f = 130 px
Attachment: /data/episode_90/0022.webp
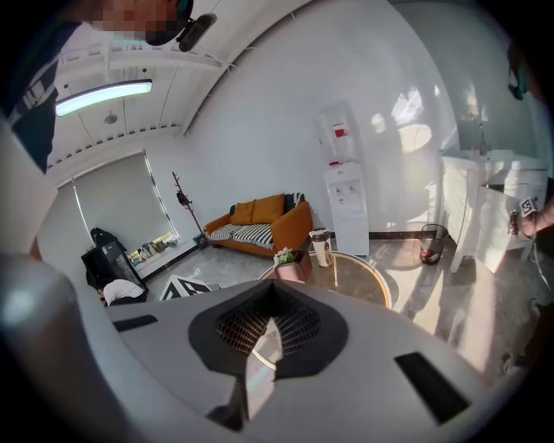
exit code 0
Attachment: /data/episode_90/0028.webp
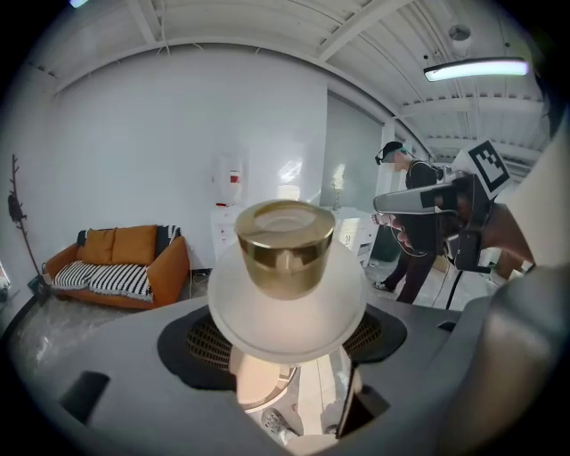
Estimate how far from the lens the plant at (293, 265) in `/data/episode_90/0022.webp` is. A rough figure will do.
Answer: 54 centimeters.
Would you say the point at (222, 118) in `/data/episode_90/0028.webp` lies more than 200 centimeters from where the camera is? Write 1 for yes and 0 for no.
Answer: 0
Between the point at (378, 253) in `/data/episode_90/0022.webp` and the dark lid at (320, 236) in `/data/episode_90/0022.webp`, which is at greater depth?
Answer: The point at (378, 253) in `/data/episode_90/0022.webp`.
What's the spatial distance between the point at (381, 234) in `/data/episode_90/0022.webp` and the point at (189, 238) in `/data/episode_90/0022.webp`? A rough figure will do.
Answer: 344 centimeters.
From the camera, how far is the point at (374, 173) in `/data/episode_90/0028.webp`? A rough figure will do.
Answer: 232 centimeters.
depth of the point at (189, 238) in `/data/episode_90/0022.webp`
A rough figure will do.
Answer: 263 centimeters.
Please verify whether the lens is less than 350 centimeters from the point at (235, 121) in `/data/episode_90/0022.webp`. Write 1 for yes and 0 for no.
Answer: 1
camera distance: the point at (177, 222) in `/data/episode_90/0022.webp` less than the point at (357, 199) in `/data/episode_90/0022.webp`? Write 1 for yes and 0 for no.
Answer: 0
